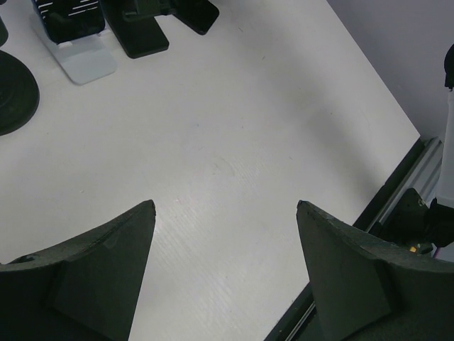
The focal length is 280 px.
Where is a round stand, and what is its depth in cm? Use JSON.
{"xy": [19, 92], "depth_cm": 32.5}
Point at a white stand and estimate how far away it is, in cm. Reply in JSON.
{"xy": [84, 58], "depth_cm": 37.5}
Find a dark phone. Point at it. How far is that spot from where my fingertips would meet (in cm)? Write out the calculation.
Where the fingertips would meet: pixel (225, 207), depth ≈ 14.9 cm
Dark phone: pixel (69, 20), depth ≈ 31.8 cm
Ahead = object depth - fingertip depth = 31.8 - 14.9 = 16.9 cm
Right of the fingertips ≈ -18.2 cm
Down from the fingertips ≈ -19.4 cm
Straight-line distance = √(ahead² + right² + down²) = √(16.9² + (-18.2)² + (-19.4)²) = 31.5 cm
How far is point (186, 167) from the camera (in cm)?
40.2
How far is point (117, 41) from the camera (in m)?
0.408
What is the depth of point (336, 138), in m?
0.547
